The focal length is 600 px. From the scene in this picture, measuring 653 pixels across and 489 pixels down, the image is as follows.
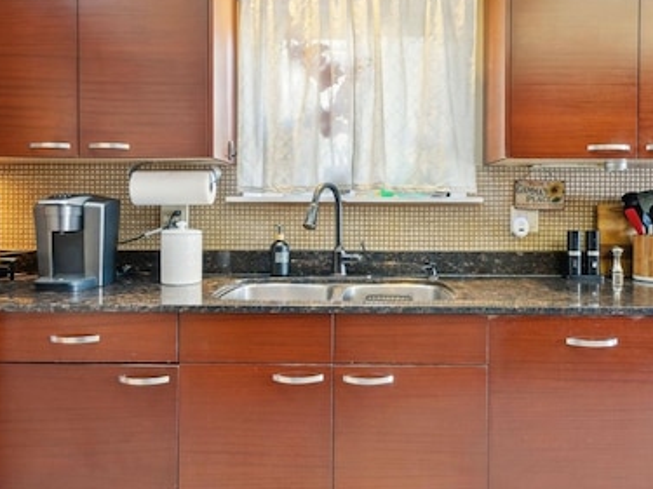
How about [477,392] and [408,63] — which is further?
[408,63]

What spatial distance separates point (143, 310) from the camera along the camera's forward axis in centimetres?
173

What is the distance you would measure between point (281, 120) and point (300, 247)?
0.50 meters

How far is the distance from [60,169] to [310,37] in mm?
1098

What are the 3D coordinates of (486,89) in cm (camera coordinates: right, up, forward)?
(62, 60, 227)

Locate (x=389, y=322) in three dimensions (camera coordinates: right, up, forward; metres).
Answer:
(0.18, -0.22, 1.71)

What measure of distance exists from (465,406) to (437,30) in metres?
1.39

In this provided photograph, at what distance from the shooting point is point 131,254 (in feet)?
7.70

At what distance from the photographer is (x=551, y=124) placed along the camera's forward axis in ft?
6.39

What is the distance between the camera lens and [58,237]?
6.65ft

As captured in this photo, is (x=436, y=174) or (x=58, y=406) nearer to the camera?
(x=58, y=406)

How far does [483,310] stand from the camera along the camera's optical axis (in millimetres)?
1692

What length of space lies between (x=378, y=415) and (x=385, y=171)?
0.97 meters

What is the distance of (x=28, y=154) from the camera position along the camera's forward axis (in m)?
2.02

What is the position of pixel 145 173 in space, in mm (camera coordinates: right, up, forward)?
(-648, 259, 2165)

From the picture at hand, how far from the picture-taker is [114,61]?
1980 mm

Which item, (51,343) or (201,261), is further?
(201,261)

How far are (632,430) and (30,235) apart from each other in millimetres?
2199

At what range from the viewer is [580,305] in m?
1.70

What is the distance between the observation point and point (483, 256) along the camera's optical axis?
2.32m

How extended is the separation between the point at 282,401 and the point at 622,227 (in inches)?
58.3
